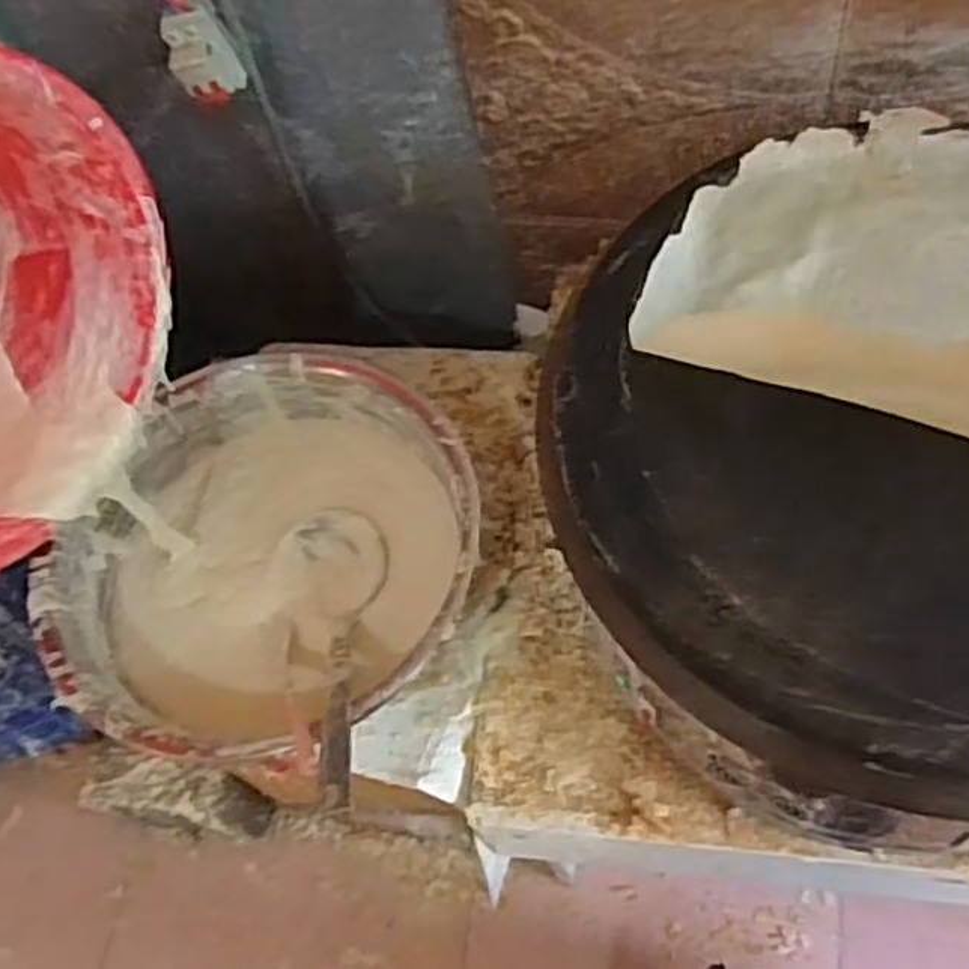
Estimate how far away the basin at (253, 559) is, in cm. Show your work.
Edge pixels: (29, 567), (476, 564)
Actual span ≈ 41.8 cm
Apparent span = √((476 - 29)² + (567 - 564)²) = 447 px
Focal length ≈ 980 px
Distance = focal length × actual span / apparent span = 980 × 41.8 / 447 = 91.6 cm
